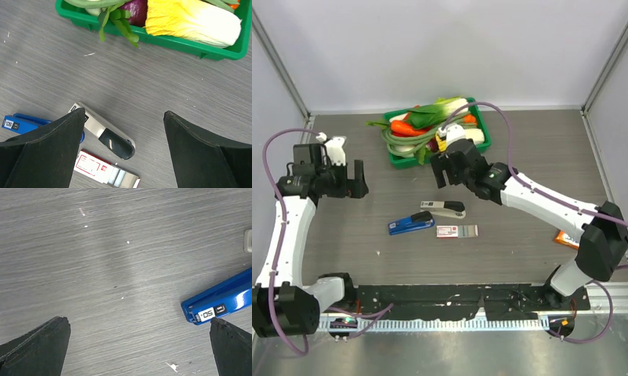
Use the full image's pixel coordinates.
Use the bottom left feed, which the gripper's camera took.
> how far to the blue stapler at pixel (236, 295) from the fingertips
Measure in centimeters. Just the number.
19.2
